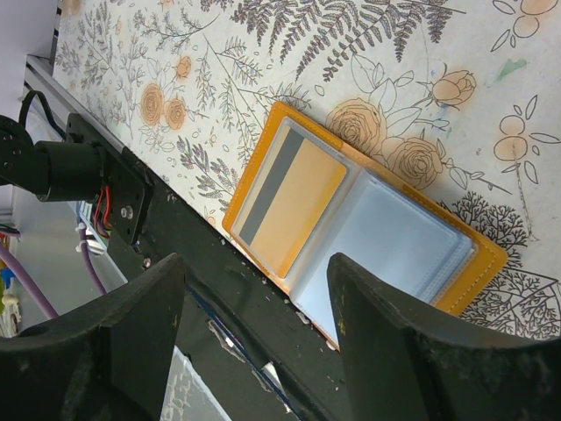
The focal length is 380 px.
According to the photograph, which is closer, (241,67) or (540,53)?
(540,53)

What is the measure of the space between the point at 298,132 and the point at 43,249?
51.0 cm

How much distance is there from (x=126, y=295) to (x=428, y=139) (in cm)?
16.2

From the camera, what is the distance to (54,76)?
0.50 meters

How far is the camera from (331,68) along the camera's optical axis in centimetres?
22.8

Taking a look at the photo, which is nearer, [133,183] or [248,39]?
[248,39]

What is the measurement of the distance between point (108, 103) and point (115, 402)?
39.9cm

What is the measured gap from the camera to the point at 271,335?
26.9cm

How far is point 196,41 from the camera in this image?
30.5 cm

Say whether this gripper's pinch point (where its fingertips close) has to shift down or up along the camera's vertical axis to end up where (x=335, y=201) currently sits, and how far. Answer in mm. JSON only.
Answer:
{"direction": "up", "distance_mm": 25}

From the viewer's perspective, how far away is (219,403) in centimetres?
30.5

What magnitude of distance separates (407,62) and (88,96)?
0.38 metres

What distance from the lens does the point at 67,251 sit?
1.635ft

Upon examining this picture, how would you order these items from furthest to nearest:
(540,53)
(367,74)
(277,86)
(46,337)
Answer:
(277,86) → (367,74) → (540,53) → (46,337)

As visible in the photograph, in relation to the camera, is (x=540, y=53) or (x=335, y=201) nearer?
(x=540, y=53)

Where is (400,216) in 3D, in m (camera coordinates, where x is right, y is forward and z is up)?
(0.060, 0.194, -0.003)

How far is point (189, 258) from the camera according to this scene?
32.5 centimetres

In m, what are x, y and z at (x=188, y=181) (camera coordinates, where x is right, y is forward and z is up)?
(-0.080, 0.321, 0.024)

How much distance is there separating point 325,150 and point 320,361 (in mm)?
133

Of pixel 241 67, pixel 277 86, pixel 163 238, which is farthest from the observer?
pixel 163 238

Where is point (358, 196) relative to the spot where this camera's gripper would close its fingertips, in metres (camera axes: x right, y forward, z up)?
(0.052, 0.060, 0.028)

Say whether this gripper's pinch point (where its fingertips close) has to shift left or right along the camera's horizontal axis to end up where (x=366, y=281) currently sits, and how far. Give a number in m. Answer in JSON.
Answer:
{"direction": "right", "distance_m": 0.035}

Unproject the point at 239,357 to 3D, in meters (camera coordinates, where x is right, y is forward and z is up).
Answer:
(-0.031, 0.285, -0.112)

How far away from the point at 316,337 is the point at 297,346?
0.02 meters

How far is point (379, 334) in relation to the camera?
3.42 inches

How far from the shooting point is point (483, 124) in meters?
0.18

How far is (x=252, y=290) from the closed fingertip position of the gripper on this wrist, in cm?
13.6
